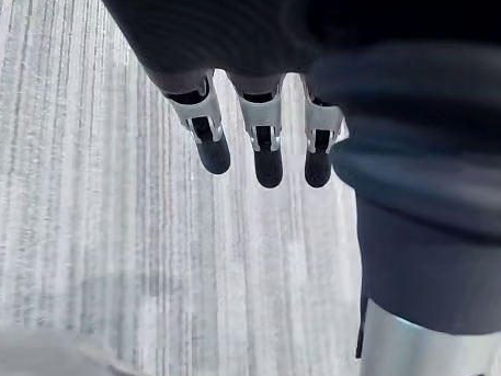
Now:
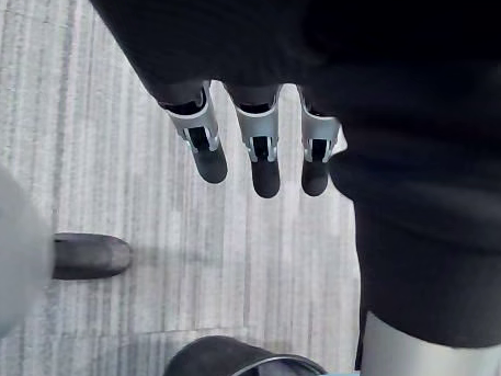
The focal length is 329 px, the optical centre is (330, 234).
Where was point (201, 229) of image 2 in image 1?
[187, 314]
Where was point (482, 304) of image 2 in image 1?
on the gripper
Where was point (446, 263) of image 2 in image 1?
on the gripper
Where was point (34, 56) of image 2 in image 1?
out of view
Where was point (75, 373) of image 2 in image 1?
out of view
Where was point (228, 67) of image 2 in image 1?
on the gripper
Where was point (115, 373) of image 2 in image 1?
out of view
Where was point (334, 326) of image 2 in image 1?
out of view
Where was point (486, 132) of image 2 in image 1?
on the gripper
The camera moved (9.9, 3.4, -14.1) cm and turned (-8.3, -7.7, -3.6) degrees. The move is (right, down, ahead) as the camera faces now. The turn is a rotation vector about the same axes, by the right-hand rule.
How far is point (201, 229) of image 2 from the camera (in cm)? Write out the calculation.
Same point in image 1: (187, 314)
Lens distortion: small
Corrected for the turn = (187, 314) rotated by (8.3, 7.7, 3.6) degrees = (237, 255)
Disparity in x = 237 - 201 = 36 px
Pixels from centre = 237 - 330 = -93 px
Depth = (focal length * move right - pixels from centre * move ahead) / disparity = (329 * 9.9 - (-93) * (-14.1)) / 36 = (3257.1 - 1311.3) / 36 = 1945.8 / 36 = 54.0 cm
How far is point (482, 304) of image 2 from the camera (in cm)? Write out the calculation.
Same point in image 1: it moves with the camera, so can't triangulate
Depth: about 6.4 cm
